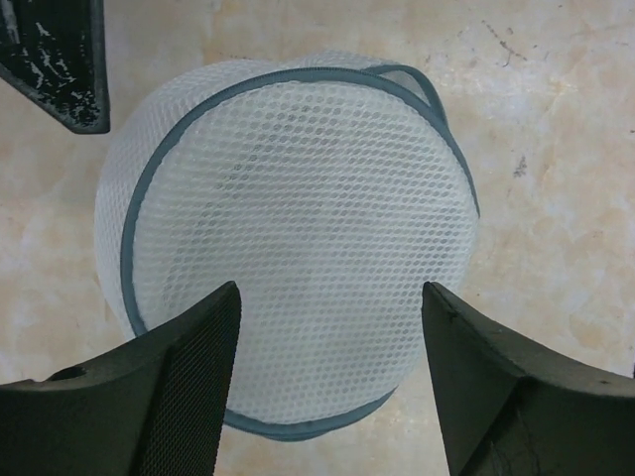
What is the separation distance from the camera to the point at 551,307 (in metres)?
0.236

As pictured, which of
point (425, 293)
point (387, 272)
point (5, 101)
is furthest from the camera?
point (5, 101)

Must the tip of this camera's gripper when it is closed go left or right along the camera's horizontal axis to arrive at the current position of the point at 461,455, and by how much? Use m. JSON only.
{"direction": "right", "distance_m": 0.030}

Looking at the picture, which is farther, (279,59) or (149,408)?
(279,59)

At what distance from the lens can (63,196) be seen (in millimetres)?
251

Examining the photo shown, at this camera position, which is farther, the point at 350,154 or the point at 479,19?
the point at 479,19

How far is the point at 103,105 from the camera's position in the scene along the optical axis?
15.2 centimetres

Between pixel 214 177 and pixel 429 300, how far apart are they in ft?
0.292

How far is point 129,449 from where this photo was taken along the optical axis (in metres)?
0.068

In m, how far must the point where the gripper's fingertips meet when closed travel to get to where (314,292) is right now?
0.041

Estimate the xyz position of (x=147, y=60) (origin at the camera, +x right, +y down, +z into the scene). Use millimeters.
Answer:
(-96, -100, 243)

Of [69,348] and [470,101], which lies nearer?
[470,101]

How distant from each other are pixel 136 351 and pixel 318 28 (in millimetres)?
206

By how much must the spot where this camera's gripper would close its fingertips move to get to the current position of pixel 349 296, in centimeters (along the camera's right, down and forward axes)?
(1.0, 0.7, 4.5)

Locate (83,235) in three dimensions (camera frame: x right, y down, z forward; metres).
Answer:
(-0.135, -0.001, 0.251)

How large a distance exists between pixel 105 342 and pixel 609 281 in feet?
0.955

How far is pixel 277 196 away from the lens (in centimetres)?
17.3

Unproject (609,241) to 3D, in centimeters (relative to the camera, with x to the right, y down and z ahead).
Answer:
(16.3, 0.2, 23.2)

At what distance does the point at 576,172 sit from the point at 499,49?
0.262 feet

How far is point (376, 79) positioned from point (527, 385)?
129 mm

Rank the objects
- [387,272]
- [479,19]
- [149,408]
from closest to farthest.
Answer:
[149,408]
[387,272]
[479,19]

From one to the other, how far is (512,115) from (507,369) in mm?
194

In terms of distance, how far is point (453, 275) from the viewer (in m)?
0.209

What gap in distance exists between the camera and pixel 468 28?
230 mm

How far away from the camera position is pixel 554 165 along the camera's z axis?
231 mm

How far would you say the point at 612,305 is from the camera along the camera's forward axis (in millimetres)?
233

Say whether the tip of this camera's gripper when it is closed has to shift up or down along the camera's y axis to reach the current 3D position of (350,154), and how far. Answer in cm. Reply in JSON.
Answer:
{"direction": "up", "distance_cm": 5.3}
